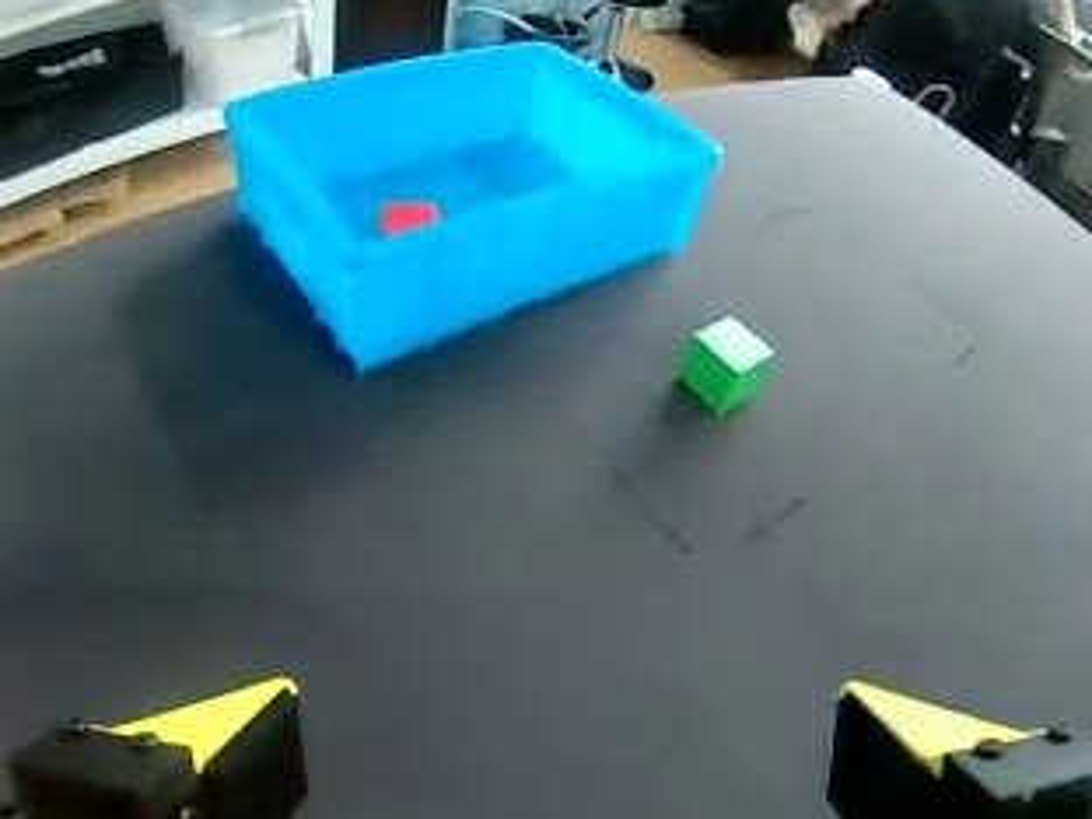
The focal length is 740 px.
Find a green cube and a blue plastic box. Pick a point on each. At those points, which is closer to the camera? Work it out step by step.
Green cube: at (729, 365), depth ≈ 33.2 cm
Blue plastic box: at (488, 127), depth ≈ 46.8 cm
Compare the depths: 33.2 < 46.8
Closer to the camera: green cube
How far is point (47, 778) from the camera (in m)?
0.060
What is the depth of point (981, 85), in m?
1.488
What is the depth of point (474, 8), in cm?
195.9
